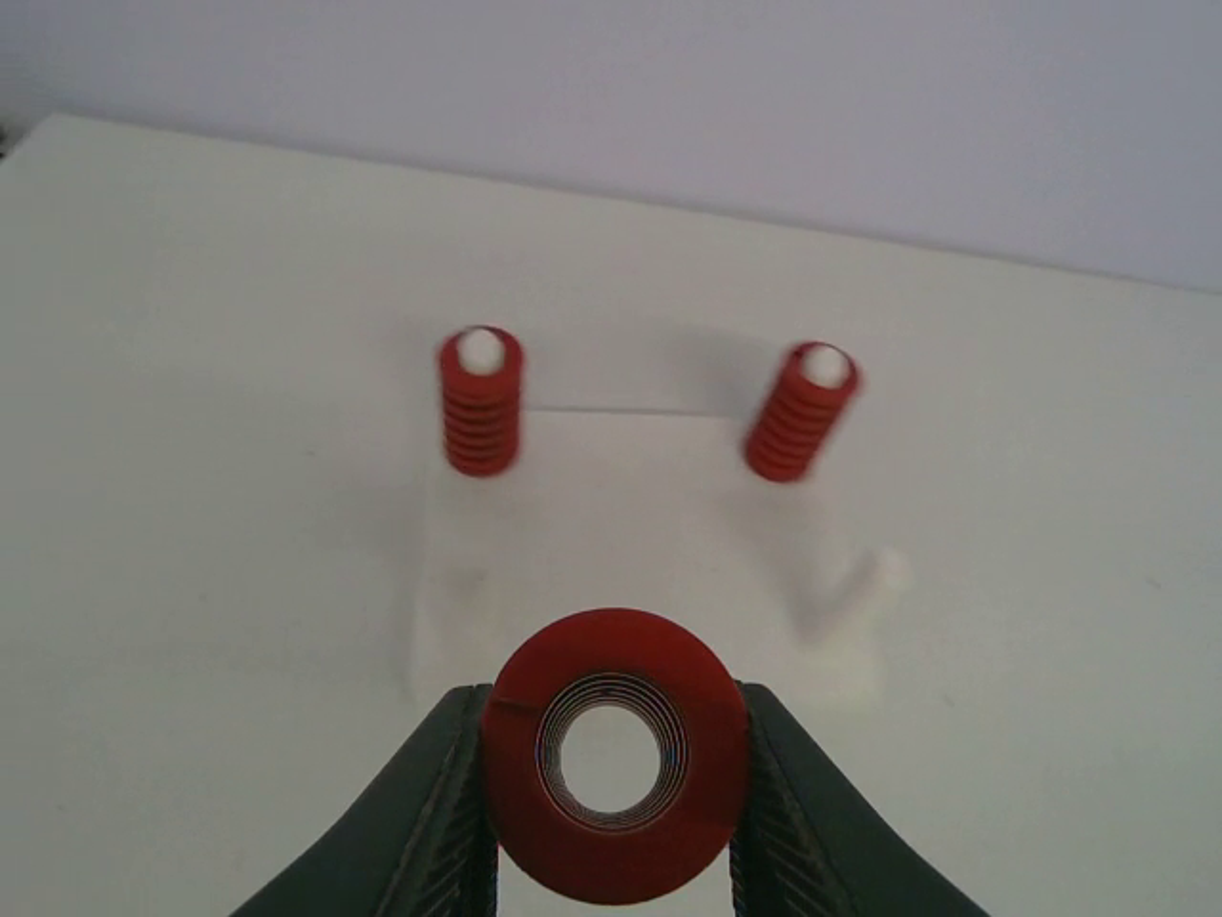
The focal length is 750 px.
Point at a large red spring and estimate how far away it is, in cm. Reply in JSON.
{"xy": [816, 383], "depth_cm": 26.4}
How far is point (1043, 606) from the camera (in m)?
0.298
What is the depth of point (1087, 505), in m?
0.331
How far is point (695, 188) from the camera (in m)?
0.416
